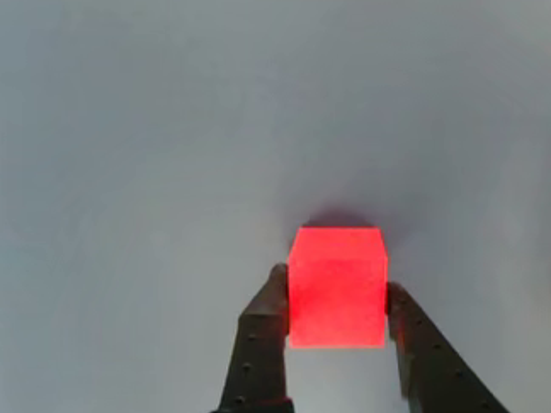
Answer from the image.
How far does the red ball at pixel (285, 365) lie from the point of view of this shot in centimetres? Not visible.
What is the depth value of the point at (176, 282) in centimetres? 16.4 centimetres.
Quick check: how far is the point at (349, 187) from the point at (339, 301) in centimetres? 3.9 centimetres.
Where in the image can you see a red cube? (335, 282)
